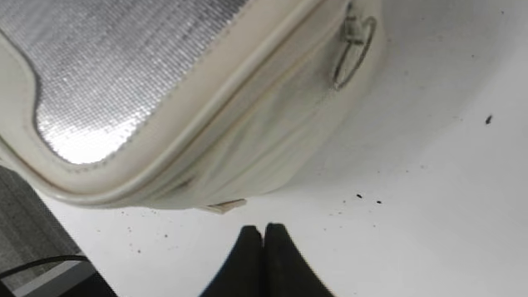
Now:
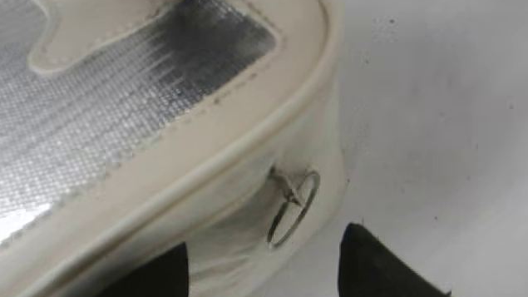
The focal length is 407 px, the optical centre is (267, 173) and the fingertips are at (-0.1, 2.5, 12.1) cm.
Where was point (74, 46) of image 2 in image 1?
out of view
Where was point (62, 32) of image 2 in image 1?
out of view
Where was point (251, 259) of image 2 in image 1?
[320, 110]
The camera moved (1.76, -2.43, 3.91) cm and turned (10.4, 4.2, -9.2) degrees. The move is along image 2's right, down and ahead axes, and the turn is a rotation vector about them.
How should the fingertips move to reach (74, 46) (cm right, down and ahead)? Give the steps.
In image 1: out of view, so can't triangulate
Depth ~ 11.4 cm
Right of the camera = (x - centre x) * depth / focal length = (74 - 267) * 11.4 / 407 = -5.4 cm
Down from the camera = (y - centre y) * depth / focal length = (46 - 173) * 11.4 / 407 = -3.6 cm
From the fingertips = (right, down, depth) - fingertips = (-5.4, -3.6, 11.4) - (-0.1, 2.5, 12.1) = (-5.3, -6.1, -0.7) cm
Would closing now pinch that exact spot? no
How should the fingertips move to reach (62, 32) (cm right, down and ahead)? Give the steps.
In image 1: out of view, so can't triangulate
Depth ~ 11.7 cm
Right of the camera = (x - centre x) * depth / focal length = (62 - 267) * 11.7 / 407 = -5.9 cm
Down from the camera = (y - centre y) * depth / focal length = (32 - 173) * 11.7 / 407 = -4.1 cm
From the fingertips = (right, down, depth) - fingertips = (-5.9, -4.1, 11.7) - (-0.1, 2.5, 12.1) = (-5.8, -6.6, -0.4) cm
Would closing now pinch that exact spot? no
